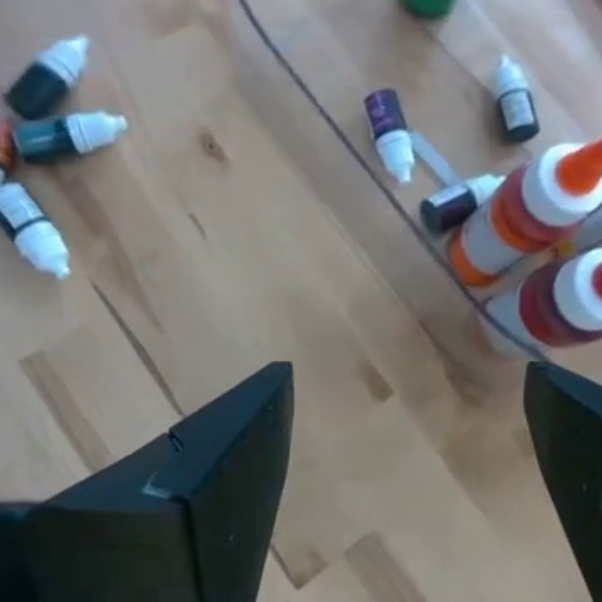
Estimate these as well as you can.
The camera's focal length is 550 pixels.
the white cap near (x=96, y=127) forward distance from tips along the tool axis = 17.1 cm.
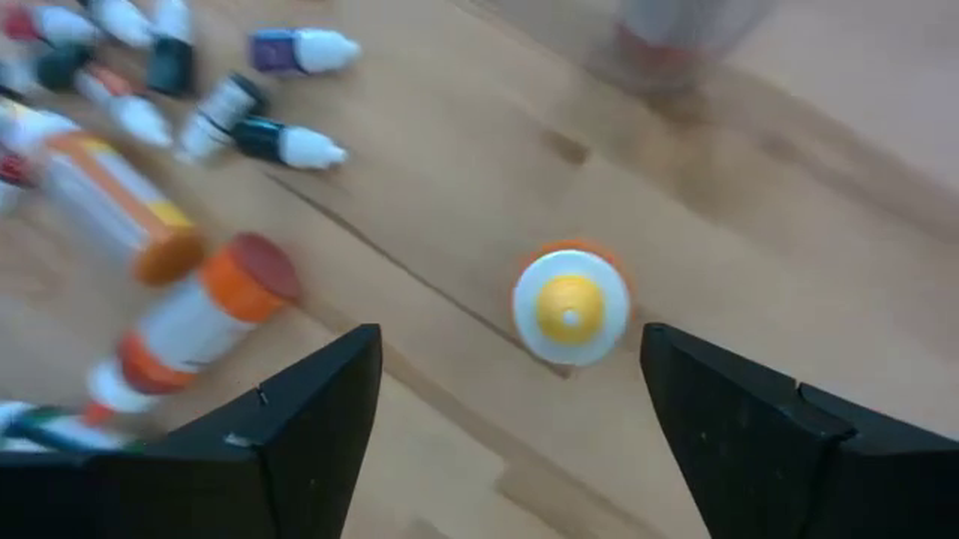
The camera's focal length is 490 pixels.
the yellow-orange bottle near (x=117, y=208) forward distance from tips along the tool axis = 11.1 cm.
